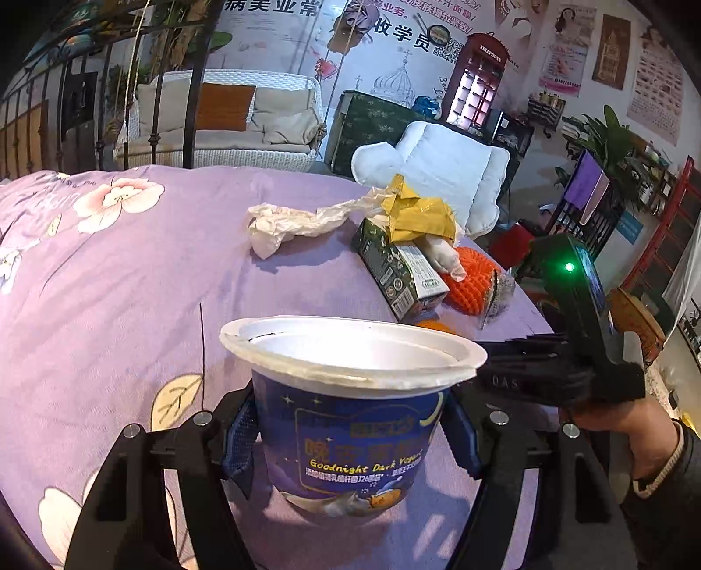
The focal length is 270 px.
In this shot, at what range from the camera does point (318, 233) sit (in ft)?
0.84

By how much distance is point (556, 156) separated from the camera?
70.92 inches

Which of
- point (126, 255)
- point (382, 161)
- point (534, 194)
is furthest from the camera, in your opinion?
point (534, 194)

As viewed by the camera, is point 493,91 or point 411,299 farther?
point 493,91

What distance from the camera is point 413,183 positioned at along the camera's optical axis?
119.4 cm

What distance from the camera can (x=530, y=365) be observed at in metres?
0.12

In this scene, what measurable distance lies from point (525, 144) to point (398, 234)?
3.08 m

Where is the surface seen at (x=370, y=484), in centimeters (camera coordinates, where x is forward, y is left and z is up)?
(7.1, -0.6, -6.1)

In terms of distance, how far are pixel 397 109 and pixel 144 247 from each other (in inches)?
86.05

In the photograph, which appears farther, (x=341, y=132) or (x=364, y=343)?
(x=341, y=132)

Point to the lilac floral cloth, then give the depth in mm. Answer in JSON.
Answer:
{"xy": [132, 272], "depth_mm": 189}

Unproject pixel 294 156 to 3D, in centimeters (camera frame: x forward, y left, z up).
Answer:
(112.4, 26.8, 64.9)

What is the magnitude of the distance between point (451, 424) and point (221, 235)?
27.5cm

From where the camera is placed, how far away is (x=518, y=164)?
89.43 inches

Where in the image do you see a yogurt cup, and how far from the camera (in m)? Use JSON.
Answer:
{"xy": [350, 422], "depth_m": 0.066}

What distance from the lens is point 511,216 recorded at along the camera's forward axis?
8.059 feet

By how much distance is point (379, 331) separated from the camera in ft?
0.45

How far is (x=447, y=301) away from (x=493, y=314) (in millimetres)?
59

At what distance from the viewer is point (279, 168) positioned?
3.757 feet
